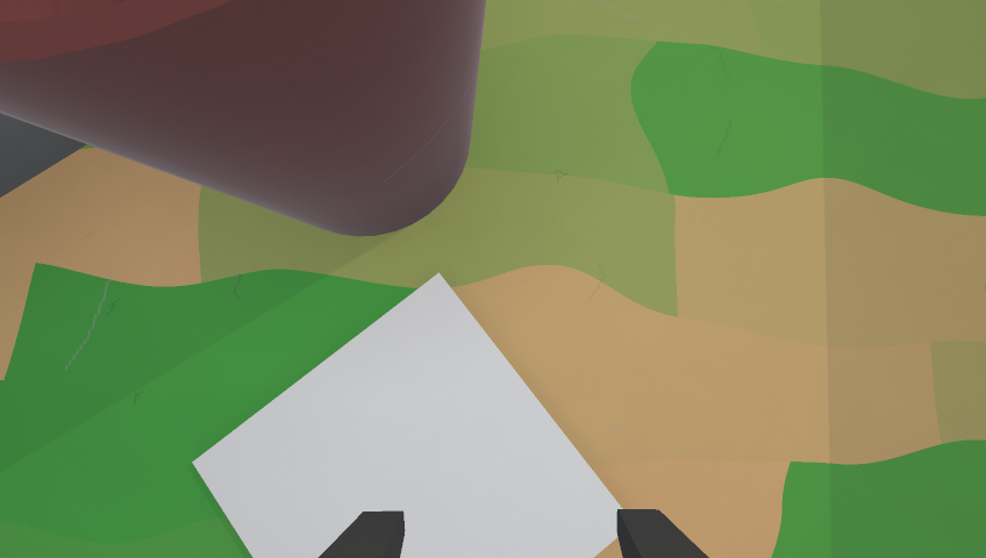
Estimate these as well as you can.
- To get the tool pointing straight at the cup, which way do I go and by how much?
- 24 millimetres left and 57 millimetres up
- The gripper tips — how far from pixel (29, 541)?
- Around 122 millimetres
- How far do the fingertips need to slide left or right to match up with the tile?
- 22 millimetres left
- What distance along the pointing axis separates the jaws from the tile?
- Around 40 millimetres
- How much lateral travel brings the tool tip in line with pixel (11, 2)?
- 67 millimetres left
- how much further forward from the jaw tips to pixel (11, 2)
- Around 8 millimetres
